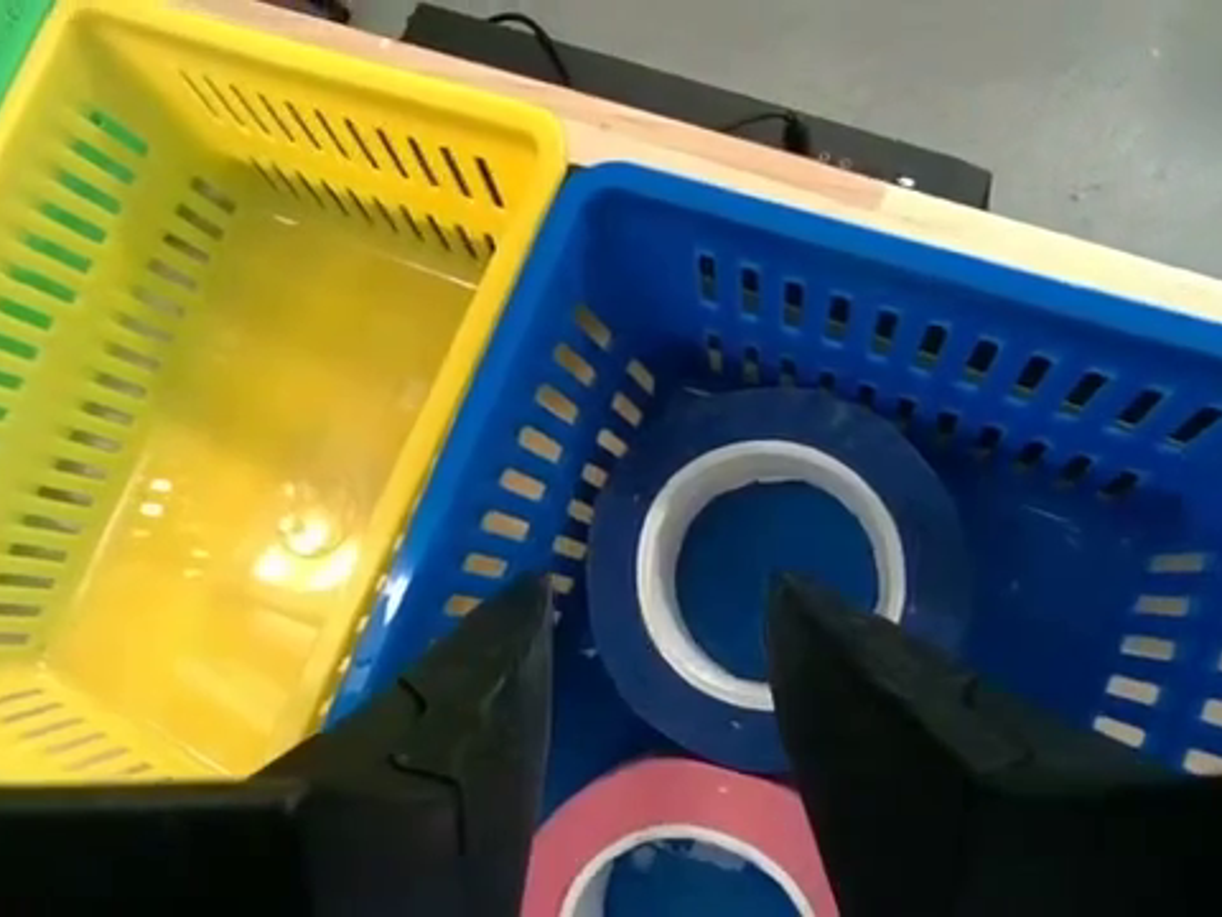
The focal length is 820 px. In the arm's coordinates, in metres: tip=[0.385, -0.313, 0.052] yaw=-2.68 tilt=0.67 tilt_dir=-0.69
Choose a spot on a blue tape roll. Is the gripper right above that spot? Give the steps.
Blue tape roll: at (681, 510)
Going straight down, the gripper lands at: (727, 617)
Offset right in the image ≈ -0.007 m
Offset up in the image ≈ 0.019 m
Image right, in the arm's axes = (cos(yaw), sin(yaw)) = (cos(-2.68), sin(-2.68)) = (-0.895, -0.445)
Image up, in the arm's axes = (-sin(yaw), cos(yaw)) = (0.445, -0.895)
Move = offset right × image right + offset up × image up = -0.007 × (-0.895, -0.445) + 0.019 × (0.445, -0.895) = (0.015, -0.014) m
Target = tip + move = (0.385, -0.313) + (0.015, -0.014) = (0.400, -0.327) m
Distance to move = √(0.015² + (-0.014)²) = 0.021 m
Lined up (within 0.02 m)? 0.021 ≥ 0.02, so no
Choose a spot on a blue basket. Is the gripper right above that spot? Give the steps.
Blue basket: at (1154, 444)
Going straight down, the gripper lands at: (727, 617)
Offset right in the image ≈ 0.066 m
Offset up in the image ≈ 0.022 m
Image right, in the arm's axes = (cos(yaw), sin(yaw)) = (cos(-2.68), sin(-2.68)) = (-0.895, -0.445)
Image up, in the arm's axes = (-sin(yaw), cos(yaw)) = (0.445, -0.895)
Move = offset right × image right + offset up × image up = 0.066 × (-0.895, -0.445) + 0.022 × (0.445, -0.895) = (-0.049, -0.049) m
Target = tip + move = (0.385, -0.313) + (-0.049, -0.049) = (0.336, -0.362) m
Distance to move = √((-0.049)² + (-0.049)²) = 0.069 m
Lined up (within 0.02 m)? 0.069 ≥ 0.02, so no
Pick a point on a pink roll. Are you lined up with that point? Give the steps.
Pink roll: at (668, 801)
Going straight down, the gripper lands at: (727, 617)
Offset right in the image ≈ -0.007 m
Offset up in the image ≈ -0.030 m
Image right, in the arm's axes = (cos(yaw), sin(yaw)) = (cos(-2.68), sin(-2.68)) = (-0.895, -0.445)
Image up, in the arm's axes = (-sin(yaw), cos(yaw)) = (0.445, -0.895)
Move = offset right × image right + offset up × image up = -0.007 × (-0.895, -0.445) + (-0.030) × (0.445, -0.895) = (-0.007, 0.030) m
Target = tip + move = (0.385, -0.313) + (-0.007, 0.030) = (0.378, -0.283) m
Distance to move = √((-0.007)² + 0.030²) = 0.031 m
Lined up (within 0.02 m)? 0.031 ≥ 0.02, so no
